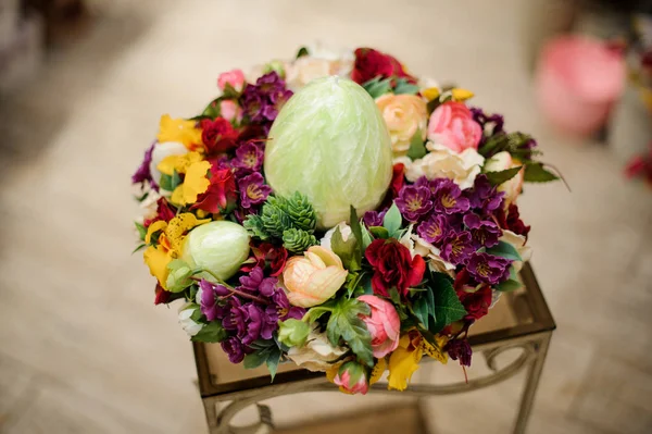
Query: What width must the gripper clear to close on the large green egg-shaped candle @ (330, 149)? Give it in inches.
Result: 4.5 inches
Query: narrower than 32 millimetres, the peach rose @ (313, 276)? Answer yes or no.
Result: no
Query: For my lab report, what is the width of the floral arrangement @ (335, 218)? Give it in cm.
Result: 34.8 centimetres
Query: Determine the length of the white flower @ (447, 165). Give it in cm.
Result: 7.0 centimetres
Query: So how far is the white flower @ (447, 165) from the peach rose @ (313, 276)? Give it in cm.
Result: 17.5 centimetres
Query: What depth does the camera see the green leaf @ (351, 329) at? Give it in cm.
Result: 96.0 centimetres
